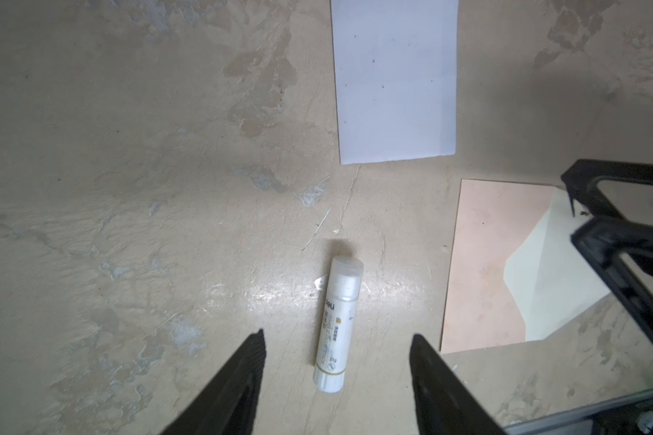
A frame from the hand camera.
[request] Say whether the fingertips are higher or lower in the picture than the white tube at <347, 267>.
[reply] In the picture, the fingertips appear lower than the white tube at <347, 267>.
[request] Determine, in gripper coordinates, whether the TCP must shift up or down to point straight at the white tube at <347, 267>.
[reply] You'd move down.
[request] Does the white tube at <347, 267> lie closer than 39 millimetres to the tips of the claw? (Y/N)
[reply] N
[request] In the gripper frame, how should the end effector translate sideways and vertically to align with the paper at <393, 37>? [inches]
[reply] It's 1.8 inches right and 4.4 inches up.
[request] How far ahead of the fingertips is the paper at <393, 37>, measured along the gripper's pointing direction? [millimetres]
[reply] It's 149 millimetres.
